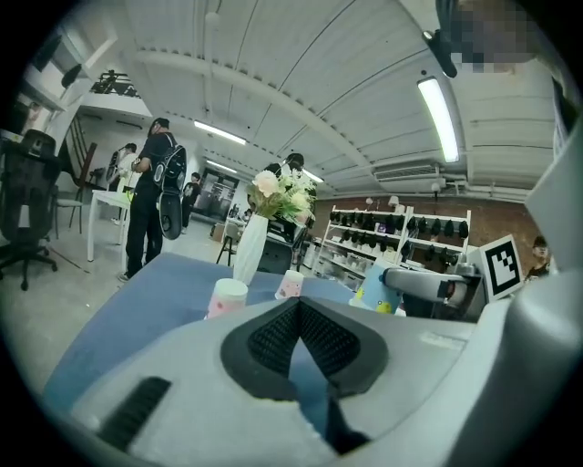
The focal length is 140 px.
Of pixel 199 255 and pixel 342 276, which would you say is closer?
pixel 199 255

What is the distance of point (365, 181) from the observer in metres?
3.52

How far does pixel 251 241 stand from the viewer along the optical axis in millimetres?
364

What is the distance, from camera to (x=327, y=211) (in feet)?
15.66

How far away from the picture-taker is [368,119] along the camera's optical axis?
63.73 inches

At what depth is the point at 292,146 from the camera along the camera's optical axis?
3.04 meters

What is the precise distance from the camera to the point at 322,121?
1960 millimetres

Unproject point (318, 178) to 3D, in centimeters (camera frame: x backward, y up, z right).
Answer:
(-350.4, 139.1, 59.2)

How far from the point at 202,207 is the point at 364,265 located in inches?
209.20

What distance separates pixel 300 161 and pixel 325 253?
2.69m

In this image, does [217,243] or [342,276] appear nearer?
[342,276]

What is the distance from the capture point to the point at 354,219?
9.967 feet

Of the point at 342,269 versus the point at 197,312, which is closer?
the point at 197,312

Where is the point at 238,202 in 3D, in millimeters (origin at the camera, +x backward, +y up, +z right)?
(-4771, 1014, -2120)

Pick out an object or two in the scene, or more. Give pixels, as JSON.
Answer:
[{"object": "ribbed ceiling", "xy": [318, 83]}]

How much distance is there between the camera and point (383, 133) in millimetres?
1746

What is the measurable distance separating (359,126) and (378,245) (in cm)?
215.8

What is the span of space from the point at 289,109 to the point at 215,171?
393.1 centimetres
